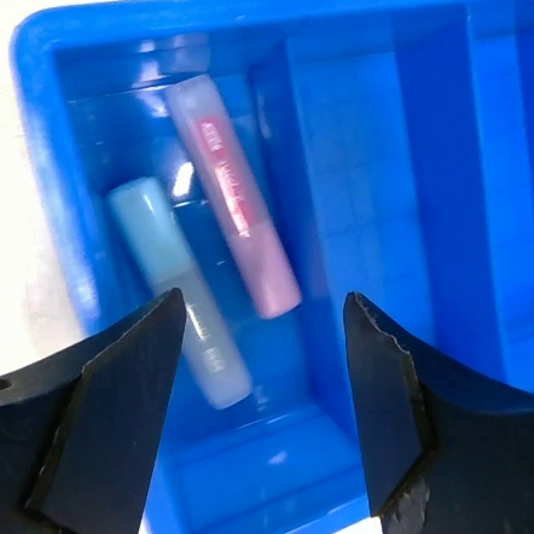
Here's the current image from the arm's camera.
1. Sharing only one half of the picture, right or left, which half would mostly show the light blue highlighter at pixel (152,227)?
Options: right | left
left
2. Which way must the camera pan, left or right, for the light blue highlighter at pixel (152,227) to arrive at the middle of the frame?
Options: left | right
left
